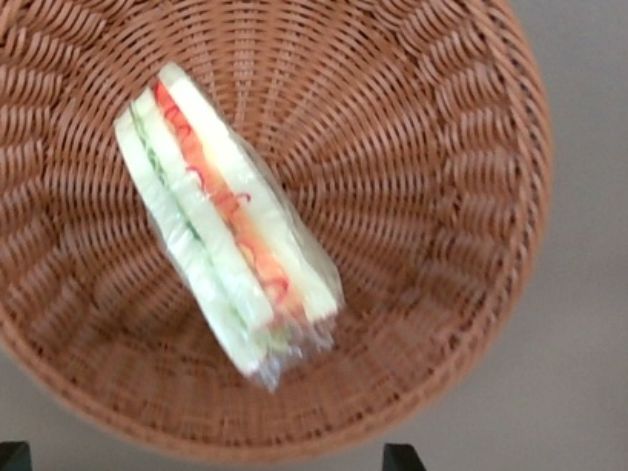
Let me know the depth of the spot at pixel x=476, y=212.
~32.3 cm.
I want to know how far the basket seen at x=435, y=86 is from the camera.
~32.1 cm.
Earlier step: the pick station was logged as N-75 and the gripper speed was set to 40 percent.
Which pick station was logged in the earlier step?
N-75
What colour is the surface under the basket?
Grey
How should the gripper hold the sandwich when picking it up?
Gently, without squashing it
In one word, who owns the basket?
Unknown
